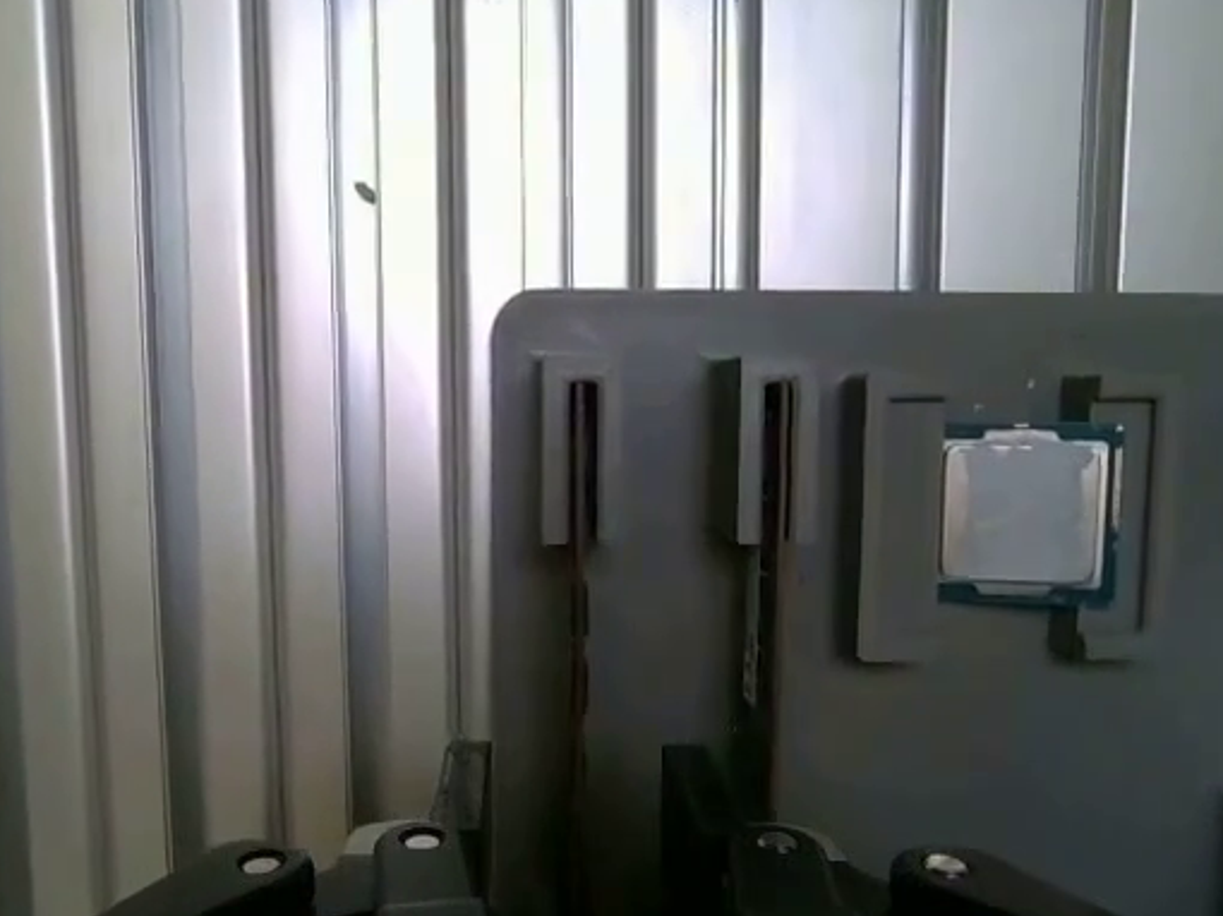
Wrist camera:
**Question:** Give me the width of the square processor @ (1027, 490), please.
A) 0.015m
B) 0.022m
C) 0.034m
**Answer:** C

